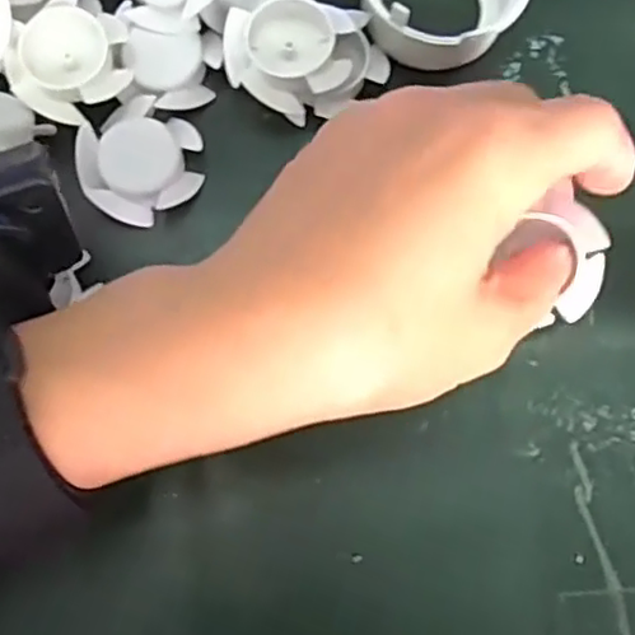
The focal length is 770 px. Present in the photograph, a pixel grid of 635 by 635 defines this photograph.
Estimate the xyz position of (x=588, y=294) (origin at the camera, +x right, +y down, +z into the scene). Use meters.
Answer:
(0.079, -0.007, 0.239)

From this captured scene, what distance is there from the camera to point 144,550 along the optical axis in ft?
0.804

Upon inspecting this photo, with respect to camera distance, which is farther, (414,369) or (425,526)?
(425,526)

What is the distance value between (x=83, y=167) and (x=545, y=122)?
0.471 feet

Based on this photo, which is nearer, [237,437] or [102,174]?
[237,437]

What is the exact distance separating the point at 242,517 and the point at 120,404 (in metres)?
0.096

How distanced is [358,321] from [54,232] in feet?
0.264

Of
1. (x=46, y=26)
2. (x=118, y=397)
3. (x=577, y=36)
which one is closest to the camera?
(x=118, y=397)

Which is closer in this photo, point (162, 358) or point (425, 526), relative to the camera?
point (162, 358)

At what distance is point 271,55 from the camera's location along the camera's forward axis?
0.827 ft

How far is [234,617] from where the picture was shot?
250 millimetres

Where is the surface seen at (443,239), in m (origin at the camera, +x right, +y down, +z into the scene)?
(0.027, -0.017, 0.174)

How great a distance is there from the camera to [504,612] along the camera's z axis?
238mm

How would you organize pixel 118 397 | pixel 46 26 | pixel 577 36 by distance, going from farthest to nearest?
pixel 577 36, pixel 46 26, pixel 118 397

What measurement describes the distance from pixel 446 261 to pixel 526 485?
3.93 inches

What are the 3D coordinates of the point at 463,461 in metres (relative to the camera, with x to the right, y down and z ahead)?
(0.043, 0.043, 0.244)

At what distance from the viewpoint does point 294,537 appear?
0.814 ft

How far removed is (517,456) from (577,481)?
0.062 ft

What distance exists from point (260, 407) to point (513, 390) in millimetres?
102

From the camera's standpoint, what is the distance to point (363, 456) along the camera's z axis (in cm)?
24.3

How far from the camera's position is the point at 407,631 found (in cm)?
23.9

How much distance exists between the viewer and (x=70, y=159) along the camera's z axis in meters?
0.246

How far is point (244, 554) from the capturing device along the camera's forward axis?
0.250 m
